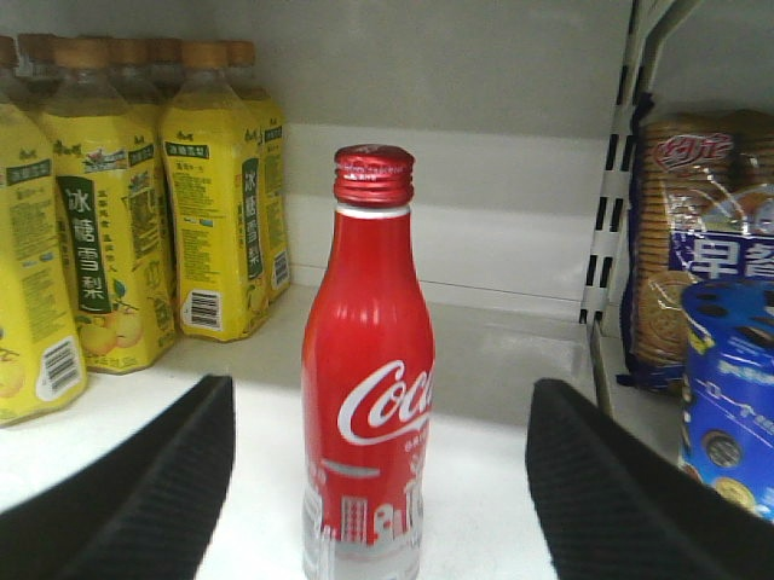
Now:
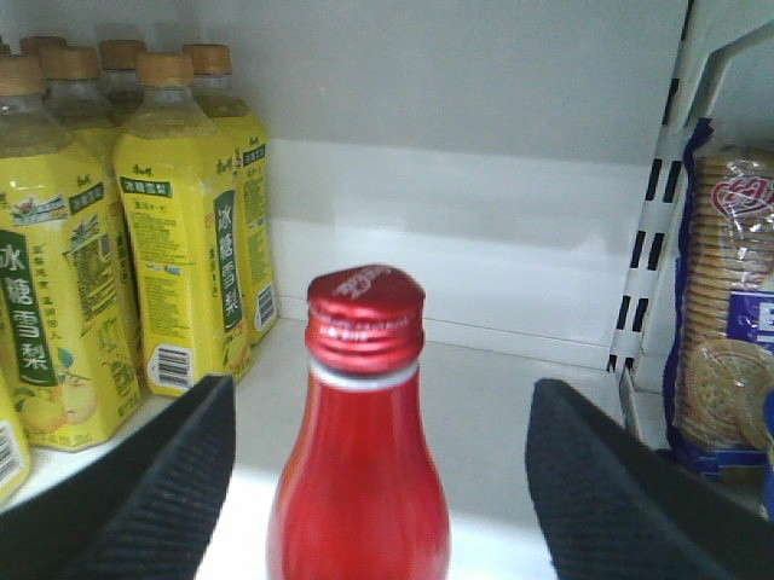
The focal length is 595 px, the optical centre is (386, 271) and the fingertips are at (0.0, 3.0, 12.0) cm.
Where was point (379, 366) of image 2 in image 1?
[384, 198]
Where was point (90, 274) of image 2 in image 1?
[141, 220]
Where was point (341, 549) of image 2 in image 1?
[356, 334]
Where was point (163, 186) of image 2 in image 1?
[202, 149]
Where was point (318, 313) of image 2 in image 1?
[343, 165]
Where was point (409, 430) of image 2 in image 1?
[404, 255]
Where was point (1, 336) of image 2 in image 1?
[67, 270]
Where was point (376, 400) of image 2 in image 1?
[382, 226]
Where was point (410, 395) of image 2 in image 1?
[404, 228]
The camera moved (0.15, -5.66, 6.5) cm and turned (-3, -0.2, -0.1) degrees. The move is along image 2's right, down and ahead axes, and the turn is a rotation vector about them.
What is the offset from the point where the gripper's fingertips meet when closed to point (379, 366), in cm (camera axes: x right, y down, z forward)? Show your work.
Match in image 1: (384, 198)
Lens distortion: small
With the camera's turn undone = (384, 198) rotated by (3, 0.2, 0.1) degrees = (386, 166)
Shift in y = 166 − 366 = -200 px
Pixels from centre = 166 − 271 = -105 px
Depth = (focal length × move down − pixels from centre × move ahead) / shift = (595 × (-5.66) − (-105) × 6.5) / (-200) = (-3367.7 − (-682.5)) / (-200) = -2685.2 / (-200) = 13.4 cm
Right of the camera = (x − centre x) × depth / focal length = (379 − 386) × 13.4 / 595 = -0.2 cm
Down from the camera = (y − centre y) × depth / focal length = (366 − 271) × 13.4 / 595 = 2.1 cm
From the fingertips = (right, down, depth) − fingertips = (-0.2, 2.1, 13.4) − (0.0, 3.0, 12.0) = (-0.2, -0.9, 1.4) cm
Is that point where the fingertips would close? no
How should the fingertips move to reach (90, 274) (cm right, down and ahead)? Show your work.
Match in image 1: (141, 220)
Lens distortion: small
With the camera's turn undone = (141, 220) rotated by (3, 0.2, 0.1) degrees = (142, 188)
Shift in y = 188 − 274 = -86 px
Pixels from centre = 188 − 271 = -83 px
Depth = (focal length × move down − pixels from centre × move ahead) / shift = (595 × (-5.66) − (-83) × 6.5) / (-86) = (-3367.7 − (-539.5)) / (-86) = -2828.2 / (-86) = 32.9 cm
Right of the camera ≈ -16.2 cm
Down from the camera ≈ 0.2 cm
From the fingertips = (right, down, depth) − fingertips = (-16.2, 0.2, 32.9) − (0.0, 3.0, 12.0) = (-16.2, -2.8, 20.9) cm
Is that point where the fingertips would close? no
